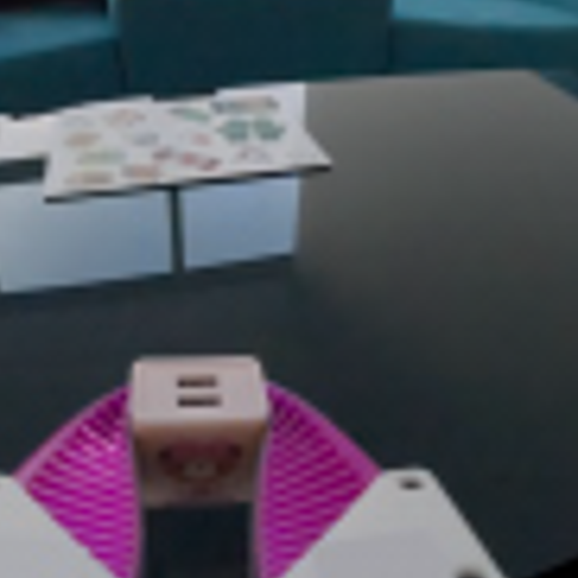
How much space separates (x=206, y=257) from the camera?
315 mm

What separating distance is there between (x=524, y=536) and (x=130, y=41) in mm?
771

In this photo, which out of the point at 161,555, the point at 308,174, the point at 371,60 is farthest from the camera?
the point at 371,60

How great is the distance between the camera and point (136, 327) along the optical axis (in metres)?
0.270

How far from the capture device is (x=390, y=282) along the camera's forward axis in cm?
30.9

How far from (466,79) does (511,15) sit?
0.577 m

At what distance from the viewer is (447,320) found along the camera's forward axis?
0.941 feet

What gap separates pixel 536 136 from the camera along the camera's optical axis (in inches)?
18.46

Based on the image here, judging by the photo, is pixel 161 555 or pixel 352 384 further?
pixel 352 384

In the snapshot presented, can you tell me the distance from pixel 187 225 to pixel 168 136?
0.124 metres

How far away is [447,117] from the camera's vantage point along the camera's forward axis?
48.5 centimetres

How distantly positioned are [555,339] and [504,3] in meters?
1.103

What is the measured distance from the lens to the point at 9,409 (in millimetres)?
222

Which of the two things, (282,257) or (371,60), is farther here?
(371,60)

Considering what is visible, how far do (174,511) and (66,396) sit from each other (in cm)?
7.5

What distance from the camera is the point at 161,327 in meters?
0.271

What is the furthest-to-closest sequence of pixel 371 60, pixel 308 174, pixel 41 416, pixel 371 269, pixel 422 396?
pixel 371 60, pixel 308 174, pixel 371 269, pixel 422 396, pixel 41 416

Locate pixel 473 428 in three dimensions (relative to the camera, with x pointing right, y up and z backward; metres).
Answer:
(0.084, -0.065, -0.235)

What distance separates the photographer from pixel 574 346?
27.2 centimetres

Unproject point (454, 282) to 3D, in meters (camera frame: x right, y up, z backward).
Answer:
(0.095, 0.000, -0.311)

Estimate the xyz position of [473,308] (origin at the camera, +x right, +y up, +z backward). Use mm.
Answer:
(101, -14, -295)

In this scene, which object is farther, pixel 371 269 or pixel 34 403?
pixel 371 269

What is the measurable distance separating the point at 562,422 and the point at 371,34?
77.3cm
